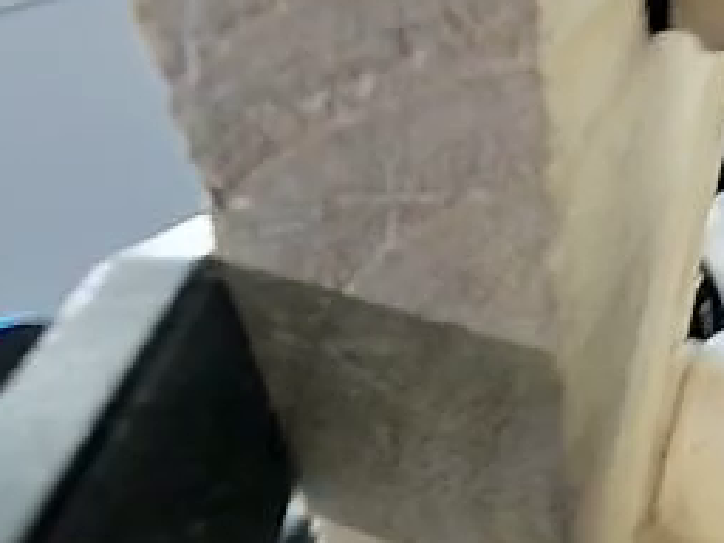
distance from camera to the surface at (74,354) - 7.2cm
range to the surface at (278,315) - 7.6cm
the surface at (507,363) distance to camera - 7.1cm
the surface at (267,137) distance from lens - 6.5cm
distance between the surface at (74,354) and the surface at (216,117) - 2.1cm
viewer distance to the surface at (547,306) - 6.8cm
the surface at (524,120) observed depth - 6.0cm
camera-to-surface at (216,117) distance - 6.6cm
